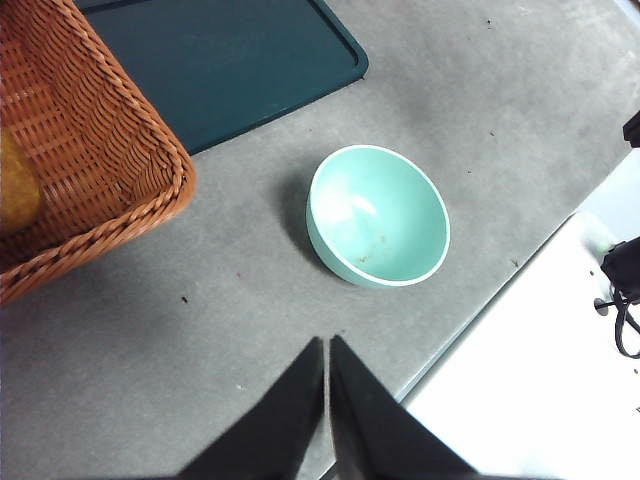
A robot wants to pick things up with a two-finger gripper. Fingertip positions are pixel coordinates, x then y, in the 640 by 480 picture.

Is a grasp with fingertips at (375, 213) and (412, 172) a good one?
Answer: Yes

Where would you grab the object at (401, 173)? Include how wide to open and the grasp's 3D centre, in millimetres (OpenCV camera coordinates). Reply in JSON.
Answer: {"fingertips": [[300, 167], [323, 203]], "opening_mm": 38, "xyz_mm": [-13, -46, 379]}

